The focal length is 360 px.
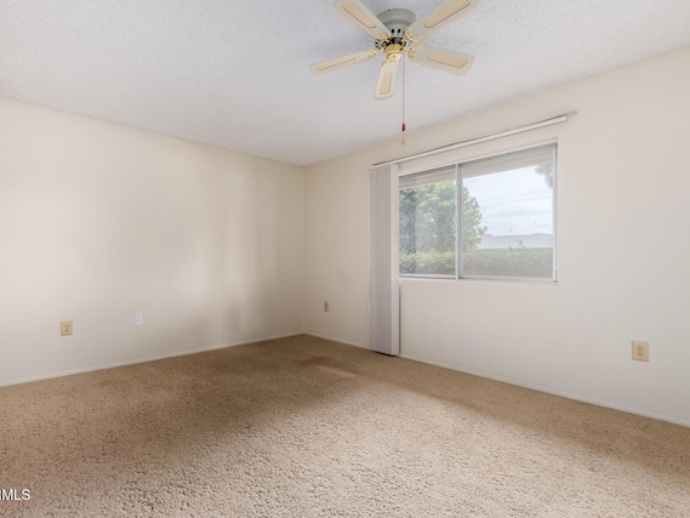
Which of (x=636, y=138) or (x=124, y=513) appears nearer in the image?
(x=124, y=513)

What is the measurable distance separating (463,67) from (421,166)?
5.60 ft

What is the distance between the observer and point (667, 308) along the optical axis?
91.8 inches

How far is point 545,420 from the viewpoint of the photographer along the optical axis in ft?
7.60

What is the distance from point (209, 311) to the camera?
401 cm

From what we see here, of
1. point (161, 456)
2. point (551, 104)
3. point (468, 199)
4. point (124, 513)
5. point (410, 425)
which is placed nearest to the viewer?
point (124, 513)

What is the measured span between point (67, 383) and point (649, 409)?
4.20m

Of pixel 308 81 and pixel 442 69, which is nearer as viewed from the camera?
pixel 442 69

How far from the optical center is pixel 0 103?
8.96ft

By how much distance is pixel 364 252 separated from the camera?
4206 millimetres

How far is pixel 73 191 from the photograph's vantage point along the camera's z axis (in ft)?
10.1

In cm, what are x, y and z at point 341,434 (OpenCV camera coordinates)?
(-2, 101, 207)

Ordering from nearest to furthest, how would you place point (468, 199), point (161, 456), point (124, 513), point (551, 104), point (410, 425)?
1. point (124, 513)
2. point (161, 456)
3. point (410, 425)
4. point (551, 104)
5. point (468, 199)

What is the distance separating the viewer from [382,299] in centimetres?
388

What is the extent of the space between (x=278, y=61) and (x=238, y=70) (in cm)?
31

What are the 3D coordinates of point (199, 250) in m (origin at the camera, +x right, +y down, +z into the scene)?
(-1.62, -0.10, 3.93)

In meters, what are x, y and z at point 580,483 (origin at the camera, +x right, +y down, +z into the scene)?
(1.06, 1.01, 1.66)

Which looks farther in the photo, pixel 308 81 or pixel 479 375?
pixel 479 375

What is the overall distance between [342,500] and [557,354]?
81.3 inches

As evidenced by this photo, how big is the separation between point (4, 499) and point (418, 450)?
6.12 ft

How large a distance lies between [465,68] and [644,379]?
226 cm

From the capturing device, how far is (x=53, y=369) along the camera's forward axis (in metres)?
2.97

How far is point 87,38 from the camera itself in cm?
204
